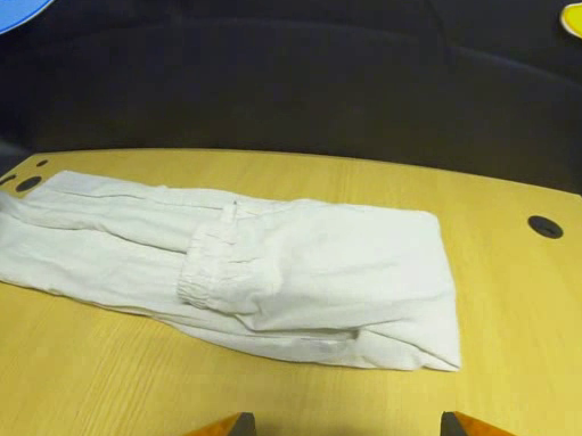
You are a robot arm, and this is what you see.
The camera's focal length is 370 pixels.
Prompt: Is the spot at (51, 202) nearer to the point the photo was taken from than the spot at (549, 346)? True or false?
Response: False

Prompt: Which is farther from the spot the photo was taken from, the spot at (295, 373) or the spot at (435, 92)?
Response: The spot at (435, 92)

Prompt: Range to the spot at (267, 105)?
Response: 52.0 centimetres

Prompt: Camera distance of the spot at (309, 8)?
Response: 38.5 centimetres

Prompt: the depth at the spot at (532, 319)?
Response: 27.8 centimetres

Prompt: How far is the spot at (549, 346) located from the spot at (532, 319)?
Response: 3.9 centimetres

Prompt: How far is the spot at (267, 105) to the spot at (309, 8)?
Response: 17.9 centimetres

